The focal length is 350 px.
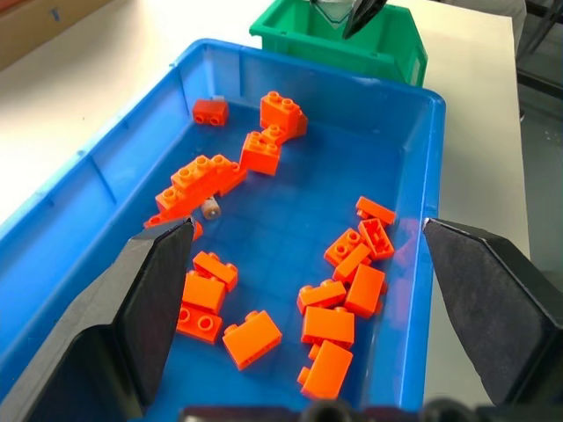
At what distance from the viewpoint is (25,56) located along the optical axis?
0.39 meters

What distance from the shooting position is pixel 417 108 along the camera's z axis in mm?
296

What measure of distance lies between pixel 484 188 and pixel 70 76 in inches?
16.91

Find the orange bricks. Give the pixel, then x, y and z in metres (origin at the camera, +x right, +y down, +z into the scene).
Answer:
(330,325), at (0.029, 0.066, 0.201)

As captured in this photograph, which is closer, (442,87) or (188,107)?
(188,107)

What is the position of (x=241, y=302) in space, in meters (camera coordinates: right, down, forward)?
(-0.025, 0.058, 0.221)

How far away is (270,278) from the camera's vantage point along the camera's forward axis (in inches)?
9.18

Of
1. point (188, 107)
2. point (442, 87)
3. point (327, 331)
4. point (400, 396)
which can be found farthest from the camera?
point (442, 87)

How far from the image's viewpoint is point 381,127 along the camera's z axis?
317mm

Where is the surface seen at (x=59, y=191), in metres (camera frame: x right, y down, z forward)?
(-0.131, -0.013, 0.204)

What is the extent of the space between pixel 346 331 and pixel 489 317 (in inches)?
5.46

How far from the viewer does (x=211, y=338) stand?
0.656ft

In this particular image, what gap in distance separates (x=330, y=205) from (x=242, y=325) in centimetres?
12.0

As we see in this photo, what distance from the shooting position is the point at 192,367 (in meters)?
0.20

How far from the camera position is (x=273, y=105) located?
285 mm

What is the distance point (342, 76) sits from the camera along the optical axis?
30.1cm

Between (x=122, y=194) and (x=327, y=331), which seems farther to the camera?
(x=122, y=194)

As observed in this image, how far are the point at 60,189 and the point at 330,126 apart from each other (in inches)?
9.06
